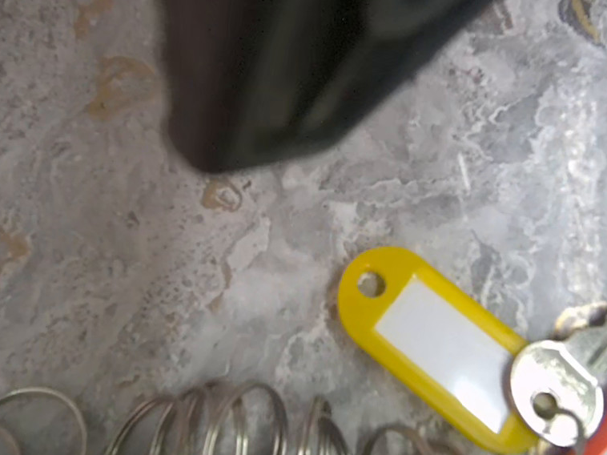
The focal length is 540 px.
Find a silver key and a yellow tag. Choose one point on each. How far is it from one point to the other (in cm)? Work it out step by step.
Silver key: pixel (559, 391), depth ~ 11.0 cm
Yellow tag: pixel (436, 341), depth ~ 11.2 cm
Gap across the image ~ 2.7 cm
Depth gap = 11.2 - 11.0 = 0.2 cm
Straight-line distance = sqrt(gap across the image**2 + depth gap**2) = sqrt(2.7**2 + 0.2**2) = 2.7 cm
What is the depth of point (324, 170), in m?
0.121
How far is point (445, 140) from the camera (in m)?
0.123
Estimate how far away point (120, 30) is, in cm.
12.7
